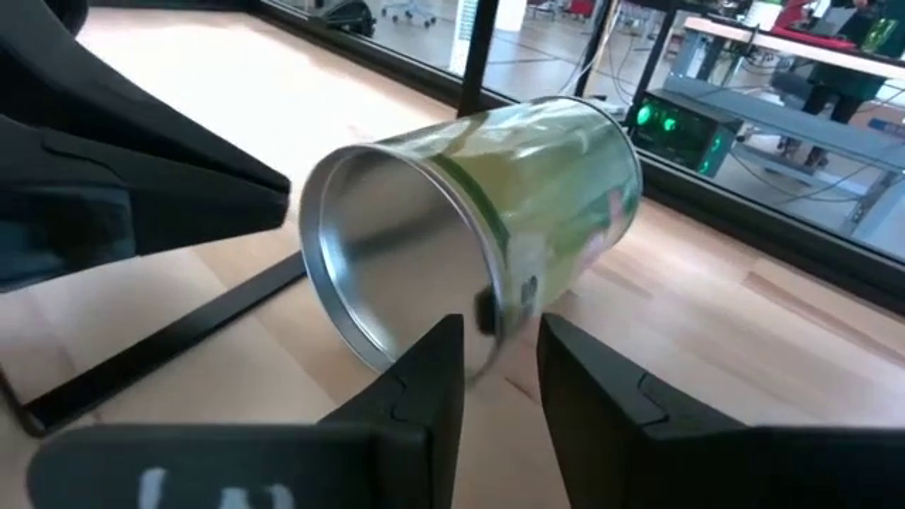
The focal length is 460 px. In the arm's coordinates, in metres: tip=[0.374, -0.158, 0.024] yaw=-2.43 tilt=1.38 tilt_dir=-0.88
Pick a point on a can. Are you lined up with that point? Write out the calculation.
Can: at (454, 197)
Where the gripper would land if it went straight down: (503, 336)
Gap right in the image ≈ -0.016 m
Gap up in the image ≈ 0.006 m
Image right, in the arm's axes = (cos(yaw), sin(yaw)) = (cos(-2.43), sin(-2.43)) = (-0.757, -0.653)
Image up, in the arm's axes = (-sin(yaw), cos(yaw)) = (0.653, -0.757)
Move = gap right × image right + gap up × image up = -0.016 × (-0.757, -0.653) + 0.006 × (0.653, -0.757) = (0.016, 0.006) m
Goal = tip + move = (0.374, -0.158) + (0.016, 0.006) = (0.390, -0.152) m
Distance to move = √(0.016² + 0.006²) = 0.017 m
Lined up (within 0.02 m)? 0.017 < 0.02, so yes
